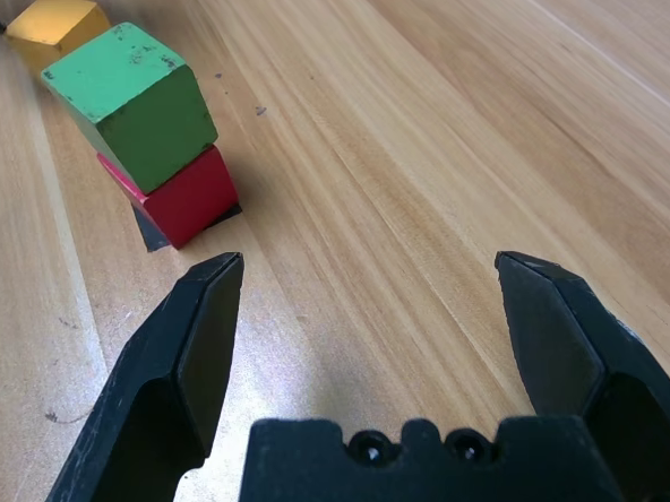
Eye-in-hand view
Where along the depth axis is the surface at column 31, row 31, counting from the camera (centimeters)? It's 23.7 centimeters away.
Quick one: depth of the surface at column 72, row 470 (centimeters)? It's about 6.4 centimeters away.
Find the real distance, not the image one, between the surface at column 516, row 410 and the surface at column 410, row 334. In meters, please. About 0.047 meters.
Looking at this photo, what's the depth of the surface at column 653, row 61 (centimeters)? Its depth is about 25.8 centimeters.
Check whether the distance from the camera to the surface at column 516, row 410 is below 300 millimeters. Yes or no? yes
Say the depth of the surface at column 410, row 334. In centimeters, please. About 18.1 centimeters.
